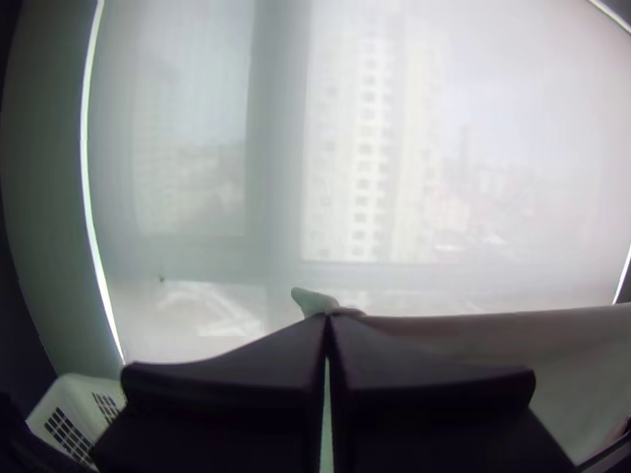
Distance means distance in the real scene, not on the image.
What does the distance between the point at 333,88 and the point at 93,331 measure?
103.9 centimetres

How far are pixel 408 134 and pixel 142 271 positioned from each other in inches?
29.70

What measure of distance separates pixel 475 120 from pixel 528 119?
176 mm

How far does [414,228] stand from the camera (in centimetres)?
69.2

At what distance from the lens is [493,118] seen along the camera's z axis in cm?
60.3

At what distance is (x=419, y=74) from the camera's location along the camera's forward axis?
580 millimetres

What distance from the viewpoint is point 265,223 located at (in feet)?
2.25

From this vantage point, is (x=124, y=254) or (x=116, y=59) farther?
(x=124, y=254)

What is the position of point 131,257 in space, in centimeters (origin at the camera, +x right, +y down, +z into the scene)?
(-49.7, 5.3, 71.0)

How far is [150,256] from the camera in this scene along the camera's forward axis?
709 millimetres

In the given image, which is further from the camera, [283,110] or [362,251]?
[362,251]

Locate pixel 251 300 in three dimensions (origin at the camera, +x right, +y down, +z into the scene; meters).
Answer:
(-0.162, 0.161, 0.746)

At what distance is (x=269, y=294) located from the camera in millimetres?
742

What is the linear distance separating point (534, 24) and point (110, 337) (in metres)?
1.59

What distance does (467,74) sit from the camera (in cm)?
57.2

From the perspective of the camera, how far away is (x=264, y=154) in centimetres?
64.0

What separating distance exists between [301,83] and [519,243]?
0.70 m

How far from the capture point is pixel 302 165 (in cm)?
64.8

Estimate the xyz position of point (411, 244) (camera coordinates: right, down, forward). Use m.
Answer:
(0.231, 0.020, 0.705)

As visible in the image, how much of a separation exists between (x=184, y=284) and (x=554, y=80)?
45.50 inches
